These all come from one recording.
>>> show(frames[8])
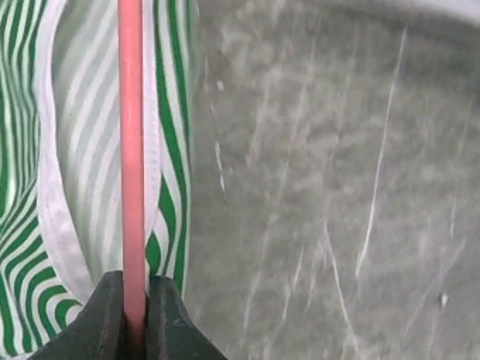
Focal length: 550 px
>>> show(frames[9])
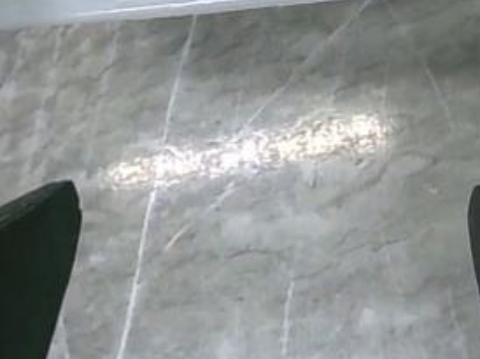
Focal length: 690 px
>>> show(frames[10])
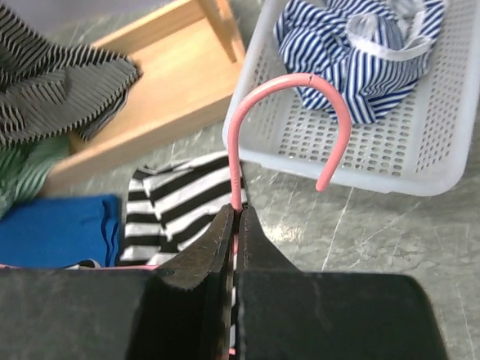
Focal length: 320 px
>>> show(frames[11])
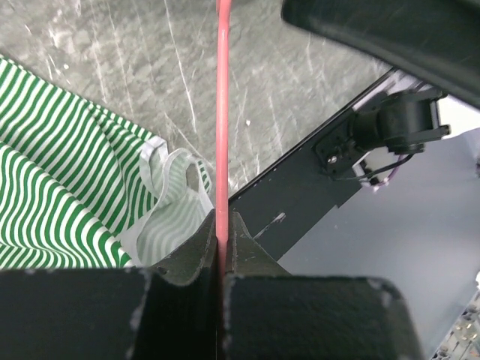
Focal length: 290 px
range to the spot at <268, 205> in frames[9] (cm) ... 30
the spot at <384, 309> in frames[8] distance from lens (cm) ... 43
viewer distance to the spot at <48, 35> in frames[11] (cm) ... 35
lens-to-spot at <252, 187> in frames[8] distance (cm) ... 40
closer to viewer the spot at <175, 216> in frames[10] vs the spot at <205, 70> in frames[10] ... spot at <175, 216> in frames[10]
